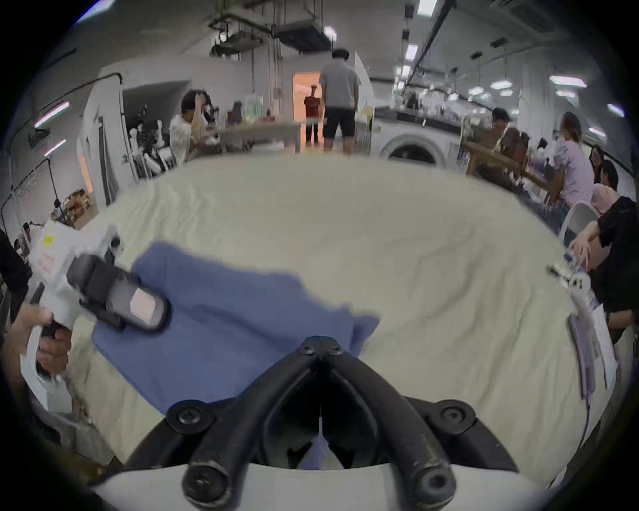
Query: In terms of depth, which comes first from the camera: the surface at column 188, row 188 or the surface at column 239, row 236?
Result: the surface at column 239, row 236
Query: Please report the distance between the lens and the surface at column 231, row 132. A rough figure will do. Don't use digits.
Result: one hundred centimetres
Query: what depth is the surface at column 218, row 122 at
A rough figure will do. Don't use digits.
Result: one hundred two centimetres
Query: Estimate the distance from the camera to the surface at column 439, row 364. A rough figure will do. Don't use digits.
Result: thirteen centimetres
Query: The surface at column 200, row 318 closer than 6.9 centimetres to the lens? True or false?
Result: false
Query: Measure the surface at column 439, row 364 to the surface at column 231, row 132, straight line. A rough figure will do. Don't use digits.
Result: one hundred forty-four centimetres
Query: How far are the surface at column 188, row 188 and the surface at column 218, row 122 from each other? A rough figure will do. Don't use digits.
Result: ninety-five centimetres
